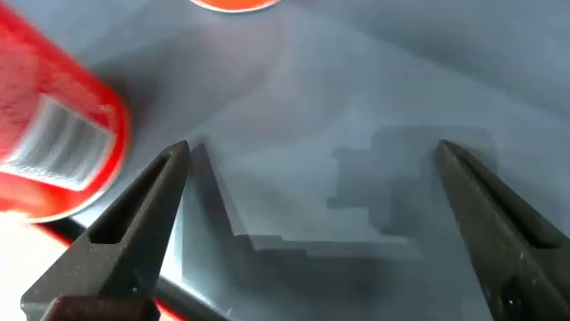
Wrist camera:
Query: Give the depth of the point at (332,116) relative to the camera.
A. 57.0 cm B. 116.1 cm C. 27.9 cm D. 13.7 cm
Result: D
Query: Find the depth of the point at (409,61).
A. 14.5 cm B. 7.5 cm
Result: A
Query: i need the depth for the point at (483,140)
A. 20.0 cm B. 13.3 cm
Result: B
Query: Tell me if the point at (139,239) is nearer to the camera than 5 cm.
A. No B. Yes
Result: A
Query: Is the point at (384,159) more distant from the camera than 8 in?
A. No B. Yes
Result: A
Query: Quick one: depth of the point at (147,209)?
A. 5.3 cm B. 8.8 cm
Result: B
